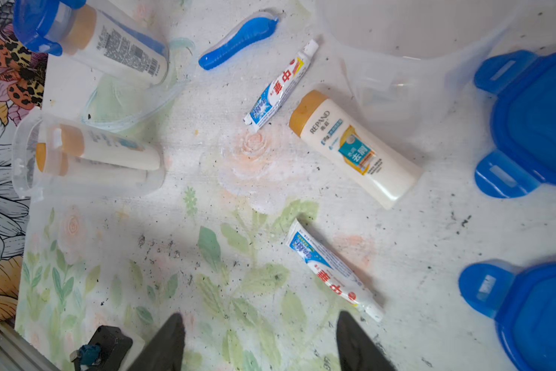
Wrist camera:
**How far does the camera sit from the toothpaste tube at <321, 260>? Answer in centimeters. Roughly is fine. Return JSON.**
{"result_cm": 23}

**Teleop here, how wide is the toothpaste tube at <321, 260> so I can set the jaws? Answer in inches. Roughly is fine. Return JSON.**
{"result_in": 1}

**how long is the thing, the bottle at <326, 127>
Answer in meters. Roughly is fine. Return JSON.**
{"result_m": 0.12}

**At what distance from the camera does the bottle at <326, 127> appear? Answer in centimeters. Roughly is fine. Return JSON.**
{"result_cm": 23}

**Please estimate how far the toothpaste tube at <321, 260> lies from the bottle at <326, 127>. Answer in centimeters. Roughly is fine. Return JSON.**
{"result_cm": 11}

